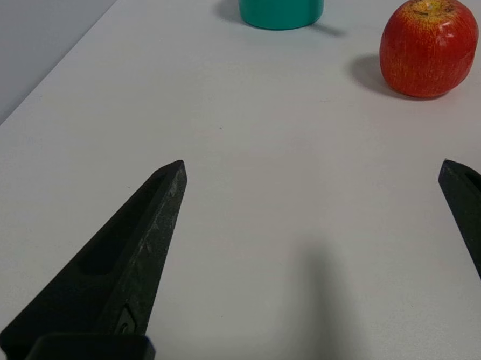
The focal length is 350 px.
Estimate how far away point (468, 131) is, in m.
0.275
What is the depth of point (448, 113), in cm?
29.0
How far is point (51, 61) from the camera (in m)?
0.375
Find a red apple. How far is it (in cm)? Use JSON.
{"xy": [429, 40], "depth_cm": 26.4}
